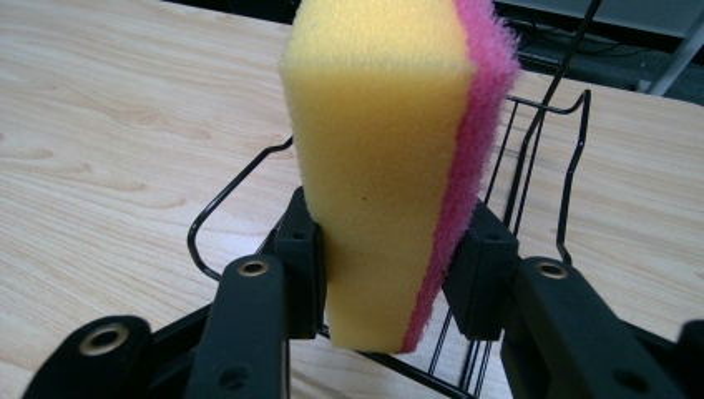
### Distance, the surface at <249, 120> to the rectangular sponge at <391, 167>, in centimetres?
24.0 cm.

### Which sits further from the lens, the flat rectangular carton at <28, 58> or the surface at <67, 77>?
Flat rectangular carton not found.

